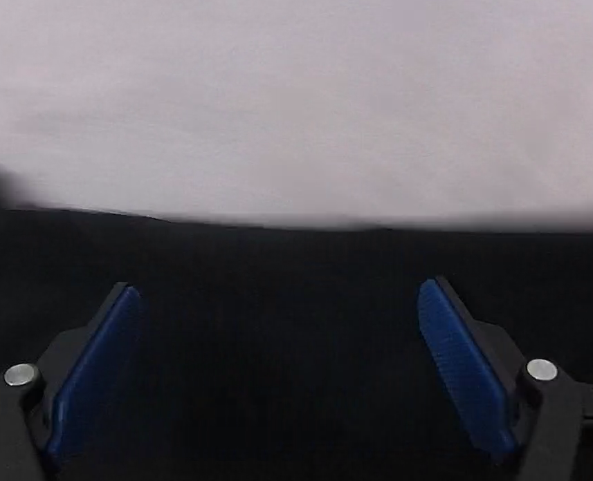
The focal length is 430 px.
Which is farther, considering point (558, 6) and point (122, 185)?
point (122, 185)

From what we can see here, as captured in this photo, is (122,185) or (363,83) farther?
(122,185)

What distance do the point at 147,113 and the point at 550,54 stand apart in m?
0.129

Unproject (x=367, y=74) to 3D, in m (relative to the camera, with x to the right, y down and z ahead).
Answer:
(0.020, -0.046, 0.113)

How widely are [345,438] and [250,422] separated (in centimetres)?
2.8

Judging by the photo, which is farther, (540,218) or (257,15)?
(257,15)

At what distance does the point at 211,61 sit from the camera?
12.8cm

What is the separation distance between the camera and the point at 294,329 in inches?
4.81

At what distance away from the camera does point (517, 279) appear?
0.341ft

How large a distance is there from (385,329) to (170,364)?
0.066 m

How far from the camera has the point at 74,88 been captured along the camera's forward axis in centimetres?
14.8

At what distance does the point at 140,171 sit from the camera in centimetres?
13.5

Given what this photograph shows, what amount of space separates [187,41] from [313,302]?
0.095m

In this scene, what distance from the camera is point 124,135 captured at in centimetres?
13.8

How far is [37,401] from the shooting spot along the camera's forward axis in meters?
0.069

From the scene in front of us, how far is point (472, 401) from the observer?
8.2 centimetres

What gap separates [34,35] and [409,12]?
0.170 metres

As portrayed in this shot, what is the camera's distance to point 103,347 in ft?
0.301

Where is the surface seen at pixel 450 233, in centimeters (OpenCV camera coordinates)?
(4.1, -0.1, 10.9)

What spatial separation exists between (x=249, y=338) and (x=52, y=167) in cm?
10.4

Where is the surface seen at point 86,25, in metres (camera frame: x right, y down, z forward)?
(-0.089, -0.087, 0.148)
